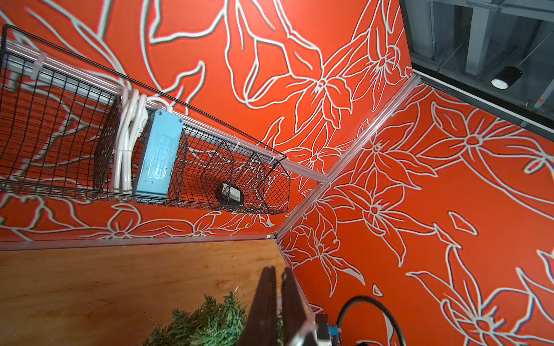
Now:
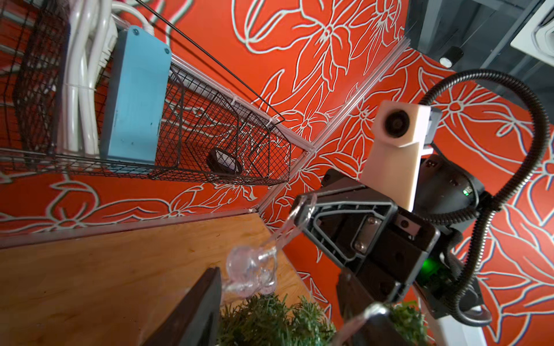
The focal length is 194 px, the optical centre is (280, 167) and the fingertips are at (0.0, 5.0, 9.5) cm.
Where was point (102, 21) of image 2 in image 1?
[139, 111]
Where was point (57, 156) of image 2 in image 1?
[107, 192]
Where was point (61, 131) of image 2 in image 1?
[111, 176]
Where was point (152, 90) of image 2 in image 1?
[167, 147]
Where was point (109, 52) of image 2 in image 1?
[142, 128]
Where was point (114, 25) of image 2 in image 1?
[146, 112]
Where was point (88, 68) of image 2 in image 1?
[129, 139]
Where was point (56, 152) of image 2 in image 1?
[107, 189]
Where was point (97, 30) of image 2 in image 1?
[136, 117]
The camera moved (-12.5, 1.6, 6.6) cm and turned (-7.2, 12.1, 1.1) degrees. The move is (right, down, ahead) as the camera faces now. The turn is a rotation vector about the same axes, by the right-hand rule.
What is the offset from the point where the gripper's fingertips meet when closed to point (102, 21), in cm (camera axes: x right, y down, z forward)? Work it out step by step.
Same point in image 1: (139, 111)
Lens distortion: small
With the camera's turn undone = (139, 111) rotated by (7.2, -12.1, -1.1) degrees = (51, 71)
Shift in x = 51 − 102 = -51 px
Pixels from centre = 51 − 280 = -229 px
Depth = (focal length × move right − pixels from centre × move ahead) ÷ shift = (194 × (-12.5) − (-229) × 6.6) ÷ (-51) = (-2425 − (-1511.4)) ÷ (-51) = -913.6 ÷ (-51) = 17.9 cm
Right of the camera ≈ -16.5 cm
Down from the camera ≈ -12.7 cm
From the fingertips = (right, down, depth) − fingertips = (-16.5, -12.7, 17.9) − (0.0, 5.0, 9.5) = (-16.5, -17.7, 8.4) cm
Would the fingertips close on that exact spot? no
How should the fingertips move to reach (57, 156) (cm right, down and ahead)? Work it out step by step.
Same point in image 1: (107, 192)
Lens distortion: small
With the camera's turn undone = (107, 192) rotated by (7.2, -12.1, -1.1) degrees = (18, 175)
Shift in x = 18 − 57 = -39 px
Pixels from centre = 18 − 280 = -262 px
Depth = (focal length × move right − pixels from centre × move ahead) ÷ shift = (194 × (-12.5) − (-262) × 6.6) ÷ (-39) = (-2425 − (-1729.2)) ÷ (-39) = -695.8 ÷ (-39) = 17.8 cm
Right of the camera = (x − centre x) × depth ÷ focal length = (57 − 280) × 17.8 ÷ 194 = -20.5 cm
Down from the camera = (y − centre y) × depth ÷ focal length = (156 − 167) × 17.8 ÷ 194 = -1.0 cm
From the fingertips = (right, down, depth) − fingertips = (-20.5, -1.0, 17.8) − (0.0, 5.0, 9.5) = (-20.5, -6.0, 8.3) cm
Would the fingertips close on that exact spot? no
